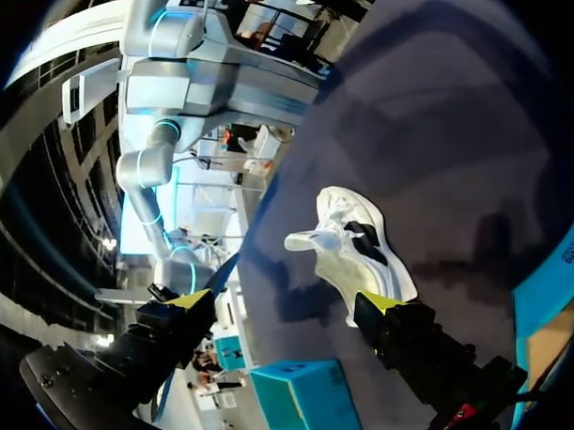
the spot at pixel (409, 87) camera range:
10.4 inches
the spot at pixel (329, 197) camera range:
15.0 inches
the spot at pixel (209, 196) camera range:
140.7 inches
the spot at pixel (159, 95) camera range:
18.4 inches
